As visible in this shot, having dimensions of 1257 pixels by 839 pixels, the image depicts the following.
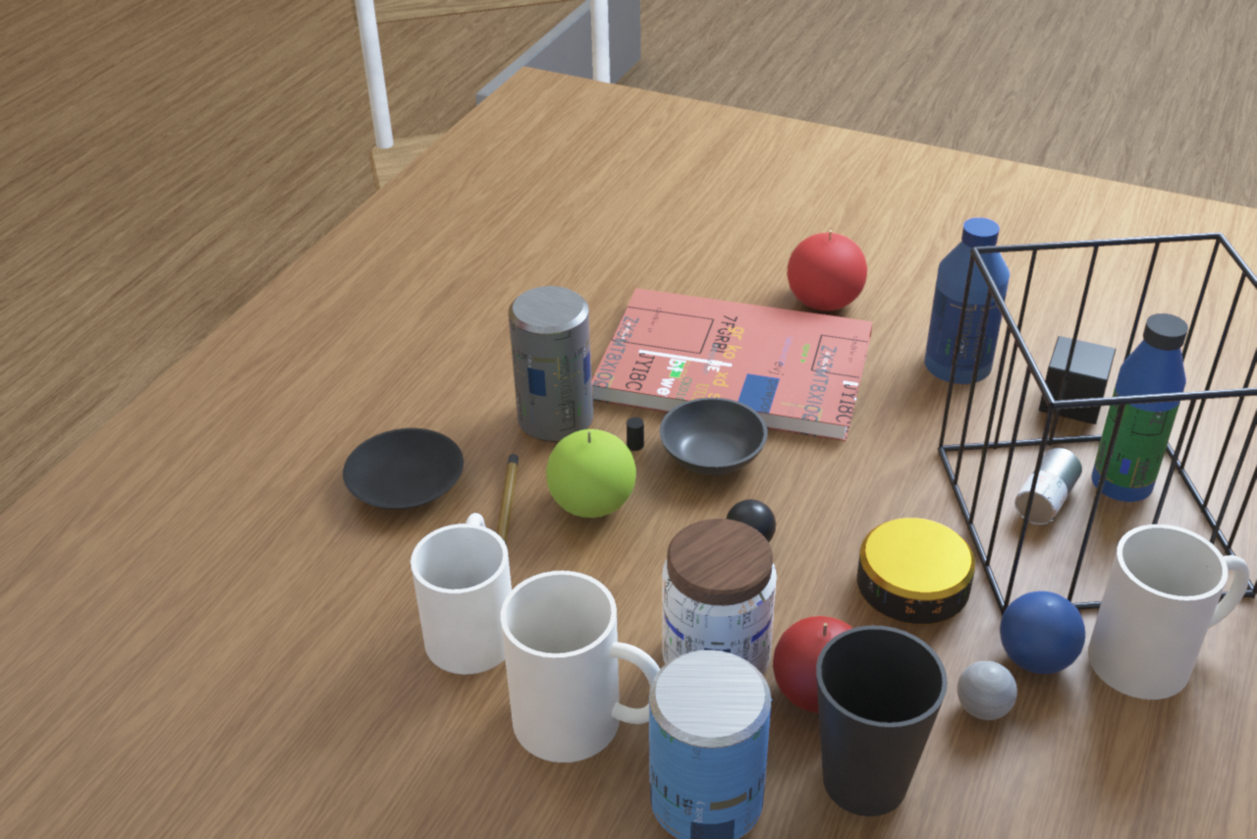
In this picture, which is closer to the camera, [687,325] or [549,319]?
[549,319]

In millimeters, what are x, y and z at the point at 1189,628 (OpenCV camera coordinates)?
(373, 139, 912)

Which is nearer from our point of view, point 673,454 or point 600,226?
point 673,454

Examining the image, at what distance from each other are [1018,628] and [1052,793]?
11.3cm

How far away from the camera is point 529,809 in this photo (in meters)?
0.898

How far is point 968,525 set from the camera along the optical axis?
1086 mm

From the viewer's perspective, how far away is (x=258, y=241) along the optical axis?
2.960 metres

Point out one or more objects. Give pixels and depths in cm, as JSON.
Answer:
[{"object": "cap", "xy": [635, 433], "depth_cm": 115.8}, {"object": "ball", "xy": [987, 690], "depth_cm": 92.2}]

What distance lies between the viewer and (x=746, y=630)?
923mm

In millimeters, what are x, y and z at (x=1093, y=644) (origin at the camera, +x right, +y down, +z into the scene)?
(330, 160, 976)

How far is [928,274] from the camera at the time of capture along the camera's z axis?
136.8cm

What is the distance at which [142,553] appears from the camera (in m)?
1.085

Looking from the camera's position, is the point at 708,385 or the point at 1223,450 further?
the point at 708,385

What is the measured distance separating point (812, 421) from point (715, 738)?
0.426 m

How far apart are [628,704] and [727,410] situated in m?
0.312

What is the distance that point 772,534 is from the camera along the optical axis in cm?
106.1

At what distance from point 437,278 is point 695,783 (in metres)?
0.697

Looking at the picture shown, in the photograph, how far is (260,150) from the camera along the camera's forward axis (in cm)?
326.9
